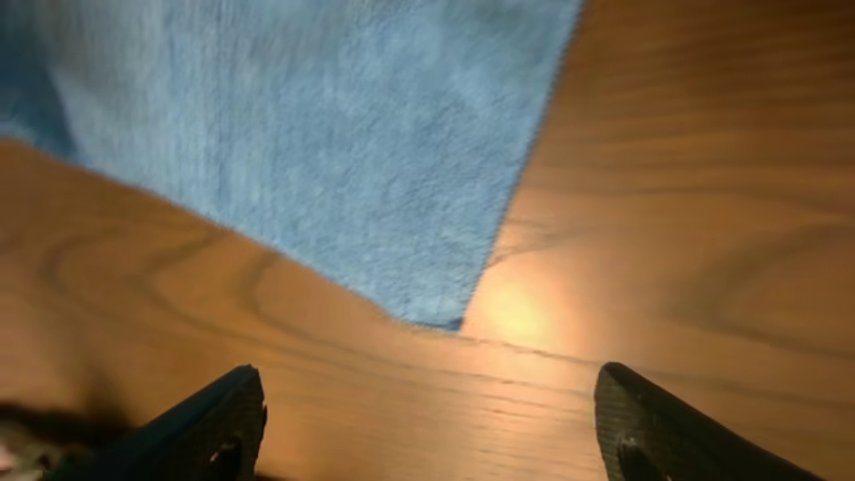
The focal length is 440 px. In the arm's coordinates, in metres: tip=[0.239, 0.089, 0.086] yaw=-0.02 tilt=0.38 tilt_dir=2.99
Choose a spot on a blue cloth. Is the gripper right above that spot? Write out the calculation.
Blue cloth: pixel (325, 119)
Going straight down, the gripper lands at: (514, 238)
Error right in the picture ≈ -0.089 m
Error up in the picture ≈ 0.045 m
Picture right, in the arm's axes = (cos(yaw), sin(yaw)) = (cos(-0.02), sin(-0.02)) = (1.000, -0.020)
Picture up, in the arm's axes = (-sin(yaw), cos(yaw)) = (0.020, 1.000)
Move = error right × picture right + error up × picture up = -0.089 × (1.000, -0.020) + 0.045 × (0.020, 1.000) = (-0.088, 0.047) m
Goal = tip + move = (0.239, 0.089) + (-0.088, 0.047) = (0.151, 0.136) m
Distance to move = √((-0.088)² + 0.047²) = 0.100 m
Lined up (within 0.02 m)? 0.100 ≥ 0.02, so no
